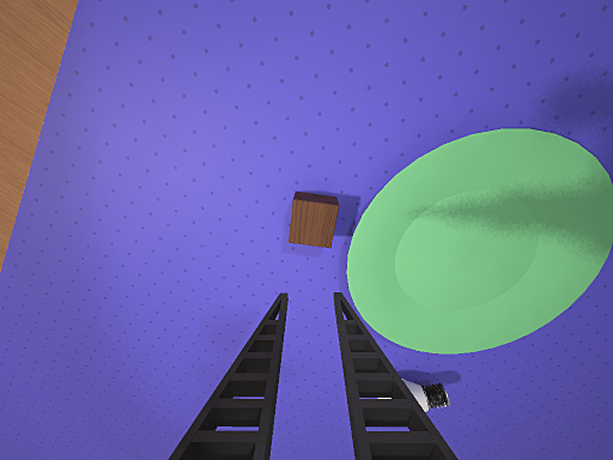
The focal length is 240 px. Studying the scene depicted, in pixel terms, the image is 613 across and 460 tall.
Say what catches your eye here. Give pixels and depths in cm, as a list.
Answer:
- block [313, 219]: 20.8 cm
- plate [481, 241]: 23.8 cm

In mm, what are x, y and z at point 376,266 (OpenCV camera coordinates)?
(72, 37, 246)

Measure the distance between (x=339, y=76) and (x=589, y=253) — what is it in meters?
0.284

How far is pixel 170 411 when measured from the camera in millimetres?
372

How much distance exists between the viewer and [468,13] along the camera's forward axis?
17.3 cm

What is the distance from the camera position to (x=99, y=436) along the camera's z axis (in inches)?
16.01

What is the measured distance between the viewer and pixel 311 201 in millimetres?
203

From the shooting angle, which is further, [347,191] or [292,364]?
[292,364]

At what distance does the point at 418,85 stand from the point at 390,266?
16.4cm

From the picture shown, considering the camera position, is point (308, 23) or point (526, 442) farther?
point (526, 442)

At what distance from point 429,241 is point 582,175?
127mm

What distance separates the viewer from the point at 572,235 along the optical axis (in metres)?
0.225

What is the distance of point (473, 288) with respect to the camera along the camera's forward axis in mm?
261

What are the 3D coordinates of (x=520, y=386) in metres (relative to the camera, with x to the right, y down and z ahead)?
(0.290, 0.212, 0.326)

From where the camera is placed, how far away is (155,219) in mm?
244

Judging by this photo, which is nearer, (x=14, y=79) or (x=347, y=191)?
(x=347, y=191)

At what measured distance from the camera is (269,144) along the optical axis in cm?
21.2

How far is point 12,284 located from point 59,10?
927mm
